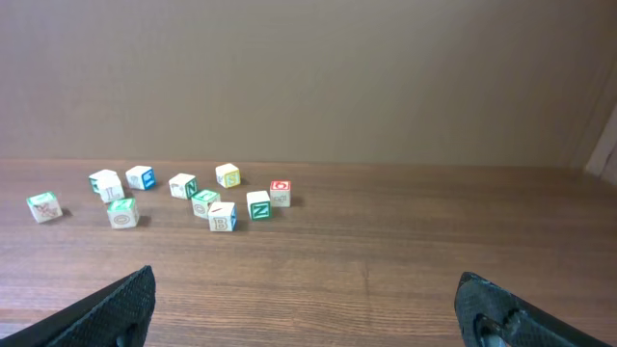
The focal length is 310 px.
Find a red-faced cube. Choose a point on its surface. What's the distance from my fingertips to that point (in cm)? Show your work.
Where the fingertips would meet: at (304, 287), depth ≈ 9.5 cm
Red-faced cube: at (281, 186), depth ≈ 48.0 cm
Ahead = object depth - fingertip depth = 48.0 - 9.5 = 38.5 cm
Right of the fingertips ≈ -3.6 cm
Down from the fingertips ≈ -1.4 cm
Distance = √(ahead² + right² + down²) = √(38.5² + (-3.6)² + (-1.4)²) = 38.7 cm
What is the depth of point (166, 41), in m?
0.543
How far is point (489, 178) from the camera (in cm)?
57.4
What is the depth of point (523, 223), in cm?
44.7
